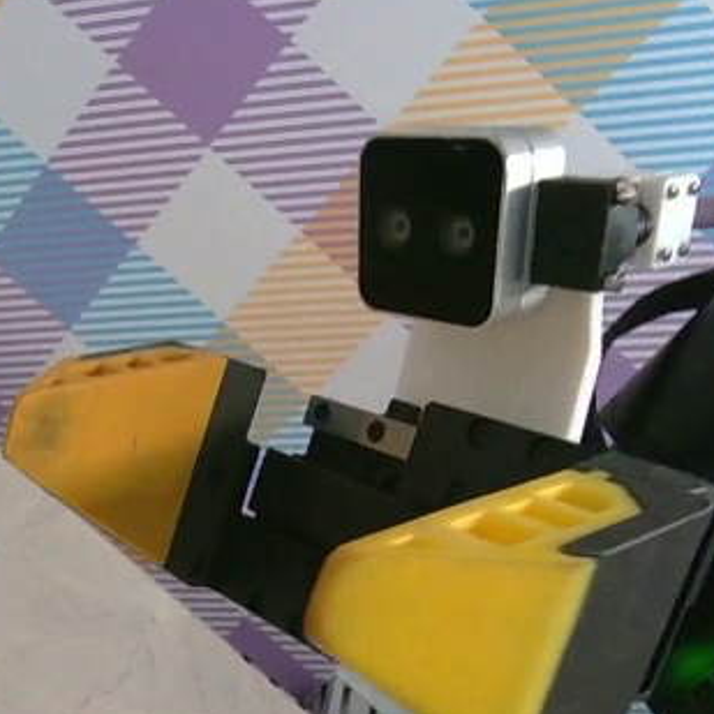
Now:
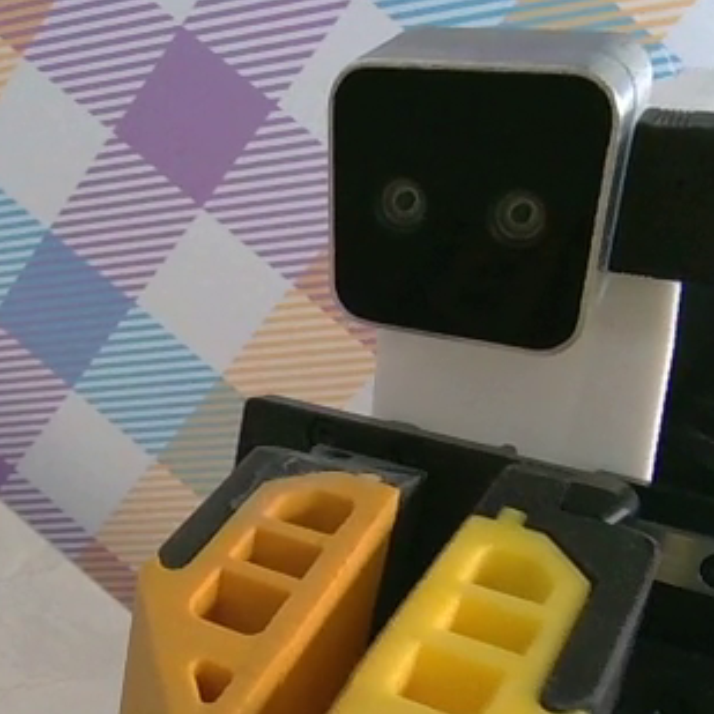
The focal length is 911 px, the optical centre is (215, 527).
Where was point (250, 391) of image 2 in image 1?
[253, 339]
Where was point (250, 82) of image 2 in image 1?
[263, 13]
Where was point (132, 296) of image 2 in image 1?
[134, 237]
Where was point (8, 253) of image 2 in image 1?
[2, 186]
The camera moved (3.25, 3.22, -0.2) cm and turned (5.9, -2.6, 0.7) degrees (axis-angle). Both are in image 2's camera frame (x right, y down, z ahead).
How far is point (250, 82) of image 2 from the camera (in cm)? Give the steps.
Match in image 1: (263, 13)
Lens distortion: small
Corrected for the turn = (263, 13) rotated by (-5.9, 2.6, -0.7) degrees = (296, 128)
Parallax in x = 296 - 250 = 46 px
Pixels from centre = 296 - 215 = 81 px
Depth = (focal length * move right - pixels from centre * move ahead) / parallax = (911 * 3.25 - 81 * (-0.2)) / 46 = (2960.75 - (-16.2)) / 46 = 2976.95 / 46 = 64.7 cm
